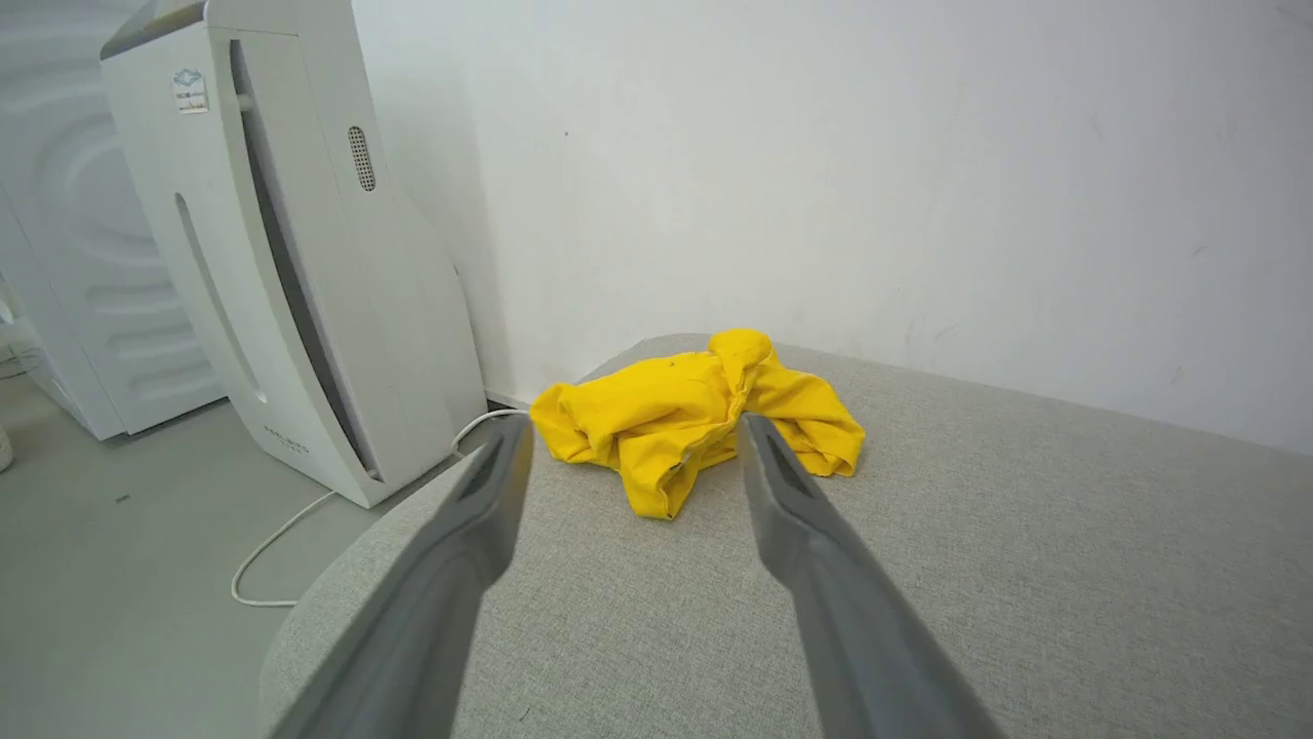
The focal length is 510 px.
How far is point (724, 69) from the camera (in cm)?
63.5
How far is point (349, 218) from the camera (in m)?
0.72
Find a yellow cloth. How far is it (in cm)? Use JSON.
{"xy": [644, 419], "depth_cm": 32.0}
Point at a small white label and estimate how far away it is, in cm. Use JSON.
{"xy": [189, 80], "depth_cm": 57.4}
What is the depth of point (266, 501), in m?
0.93
